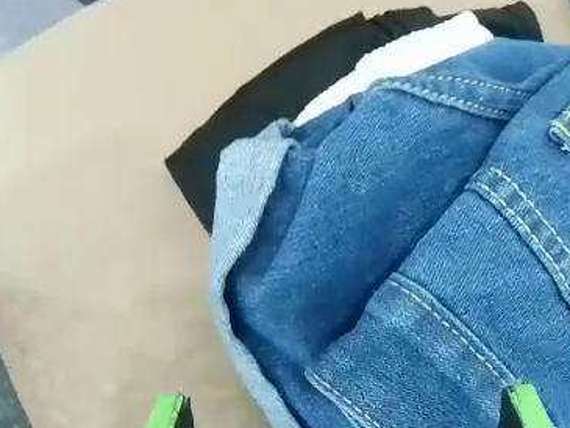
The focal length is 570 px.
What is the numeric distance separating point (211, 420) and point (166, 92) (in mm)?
198

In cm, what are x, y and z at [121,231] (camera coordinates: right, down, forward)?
(-9.7, 1.0, 32.6)

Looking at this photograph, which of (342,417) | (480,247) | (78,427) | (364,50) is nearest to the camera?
(480,247)

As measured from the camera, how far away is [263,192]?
18.9 centimetres

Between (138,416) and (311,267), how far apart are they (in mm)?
185

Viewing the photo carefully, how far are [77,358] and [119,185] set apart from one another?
4.19 inches

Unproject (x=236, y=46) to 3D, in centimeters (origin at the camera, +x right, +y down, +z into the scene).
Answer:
(-3.2, -10.6, 34.7)

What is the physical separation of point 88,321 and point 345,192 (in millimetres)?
206

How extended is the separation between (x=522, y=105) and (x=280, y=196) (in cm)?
9.3

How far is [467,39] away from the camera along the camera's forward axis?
9.52 inches

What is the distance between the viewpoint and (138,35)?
0.35m

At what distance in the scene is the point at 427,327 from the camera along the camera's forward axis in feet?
0.54

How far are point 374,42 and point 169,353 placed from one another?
20.4 cm

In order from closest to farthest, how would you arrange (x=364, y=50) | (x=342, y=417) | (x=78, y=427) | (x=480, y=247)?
(x=480, y=247), (x=342, y=417), (x=364, y=50), (x=78, y=427)

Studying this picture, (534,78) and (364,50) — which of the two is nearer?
(534,78)

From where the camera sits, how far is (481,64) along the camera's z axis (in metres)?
0.20

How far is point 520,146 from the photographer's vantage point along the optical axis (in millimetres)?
177

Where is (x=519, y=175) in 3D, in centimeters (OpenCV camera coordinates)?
(7.6, -1.3, 17.3)

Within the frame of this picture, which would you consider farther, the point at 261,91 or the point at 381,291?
the point at 261,91

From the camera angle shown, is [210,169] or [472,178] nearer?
[472,178]

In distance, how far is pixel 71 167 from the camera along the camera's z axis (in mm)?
335

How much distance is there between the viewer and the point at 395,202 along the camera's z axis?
7.22 inches

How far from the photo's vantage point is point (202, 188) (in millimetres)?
304
